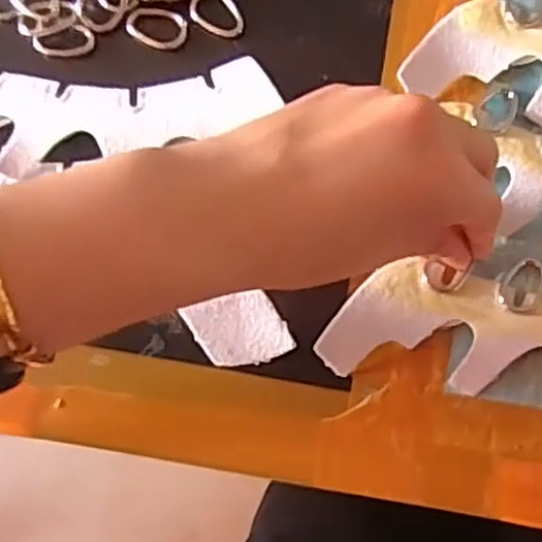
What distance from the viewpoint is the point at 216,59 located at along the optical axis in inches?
14.78

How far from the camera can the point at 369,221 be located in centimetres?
25.0

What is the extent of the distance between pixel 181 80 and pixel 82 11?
61 millimetres

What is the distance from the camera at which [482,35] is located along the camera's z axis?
1.131ft

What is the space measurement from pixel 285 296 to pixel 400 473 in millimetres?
95

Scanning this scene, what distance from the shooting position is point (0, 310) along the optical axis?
225 mm

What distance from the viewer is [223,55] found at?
37.5cm

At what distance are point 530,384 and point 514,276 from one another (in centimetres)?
5.1

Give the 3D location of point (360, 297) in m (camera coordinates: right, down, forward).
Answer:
(0.041, 0.013, 0.318)

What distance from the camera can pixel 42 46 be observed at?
1.304ft

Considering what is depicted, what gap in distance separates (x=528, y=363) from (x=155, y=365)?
0.568 feet

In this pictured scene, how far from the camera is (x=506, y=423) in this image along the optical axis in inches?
11.72

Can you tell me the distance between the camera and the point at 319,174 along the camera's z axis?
9.67 inches

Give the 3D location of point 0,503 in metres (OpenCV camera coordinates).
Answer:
(-0.402, 0.361, 1.142)

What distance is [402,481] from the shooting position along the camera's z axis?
30.0 cm

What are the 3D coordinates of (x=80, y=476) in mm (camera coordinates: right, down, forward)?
(-283, 320, 1125)
